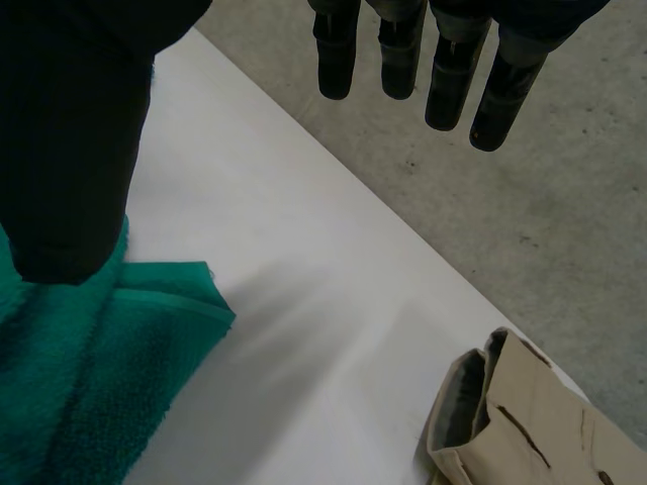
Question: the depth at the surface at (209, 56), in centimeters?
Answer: 67.0 centimeters.

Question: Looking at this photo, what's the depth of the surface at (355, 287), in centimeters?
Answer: 39.6 centimeters.

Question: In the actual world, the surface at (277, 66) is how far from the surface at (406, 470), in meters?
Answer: 0.649 meters.

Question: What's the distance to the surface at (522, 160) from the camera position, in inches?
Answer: 22.4 inches.

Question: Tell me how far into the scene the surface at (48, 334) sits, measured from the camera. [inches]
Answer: 7.2 inches.

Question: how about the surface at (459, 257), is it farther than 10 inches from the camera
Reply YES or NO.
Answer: YES.

